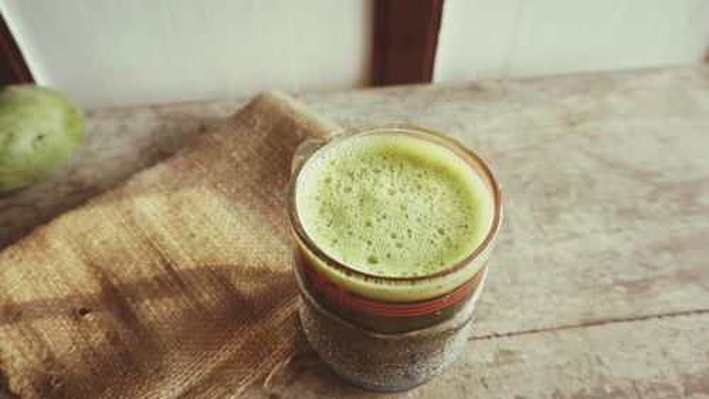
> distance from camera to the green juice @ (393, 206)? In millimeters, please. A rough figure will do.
364
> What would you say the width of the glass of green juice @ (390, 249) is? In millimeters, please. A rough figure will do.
73
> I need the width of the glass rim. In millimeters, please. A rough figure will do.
82
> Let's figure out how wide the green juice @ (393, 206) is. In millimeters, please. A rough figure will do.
75
